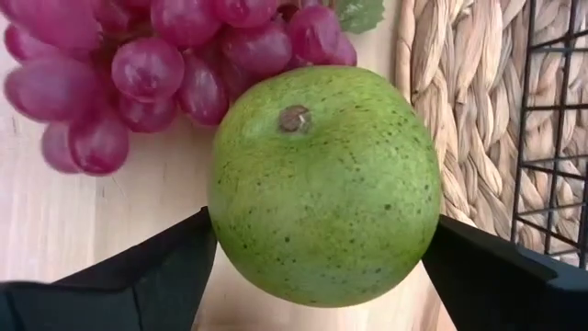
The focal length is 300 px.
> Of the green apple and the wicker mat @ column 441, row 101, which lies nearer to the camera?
the green apple
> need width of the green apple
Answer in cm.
about 6.2 cm
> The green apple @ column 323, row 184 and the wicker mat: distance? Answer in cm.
about 9.9 cm
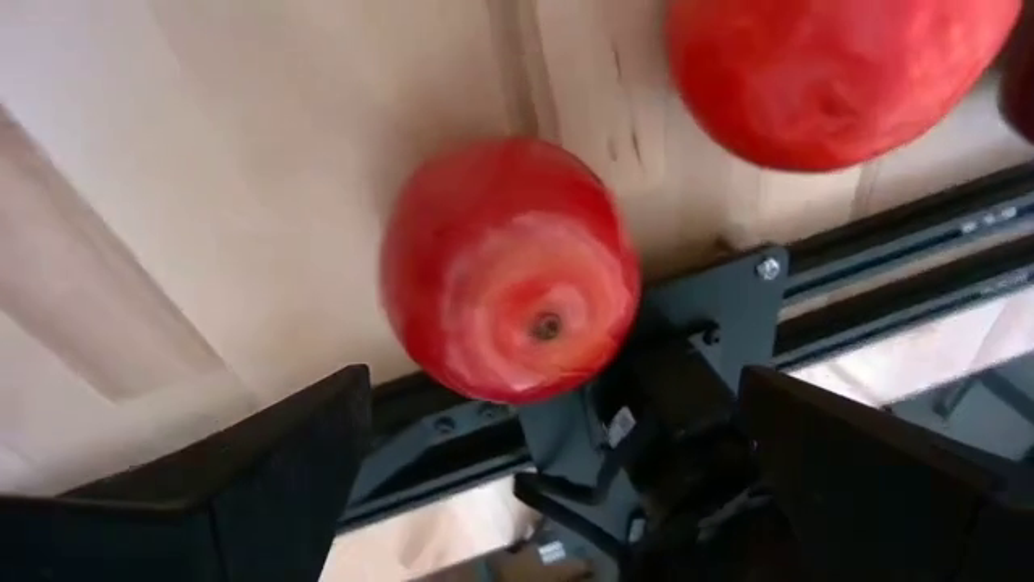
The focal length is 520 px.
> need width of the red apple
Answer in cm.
about 6.4 cm
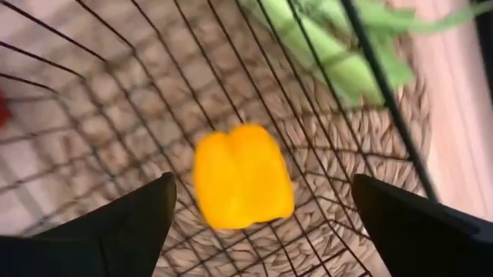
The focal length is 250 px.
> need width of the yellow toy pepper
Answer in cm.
about 6.1 cm
